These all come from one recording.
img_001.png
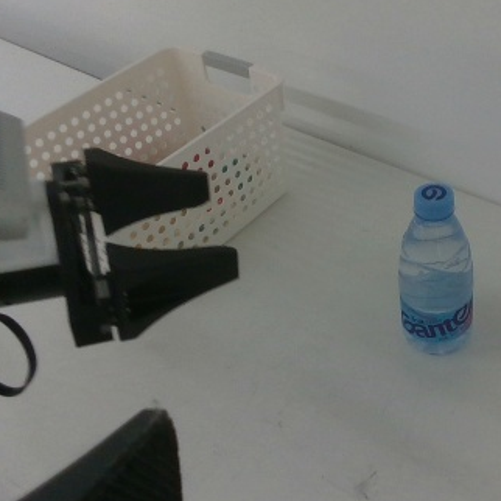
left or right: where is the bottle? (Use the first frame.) right
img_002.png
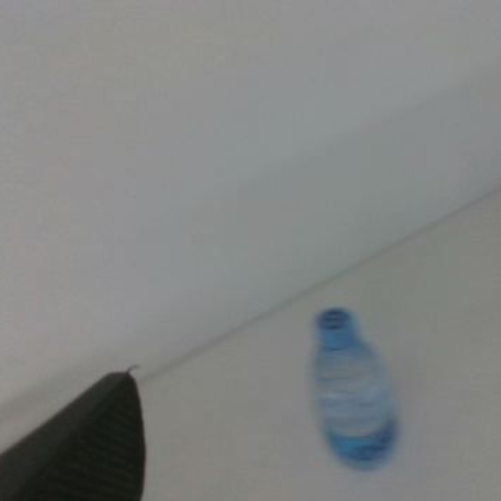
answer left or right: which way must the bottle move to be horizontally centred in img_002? left
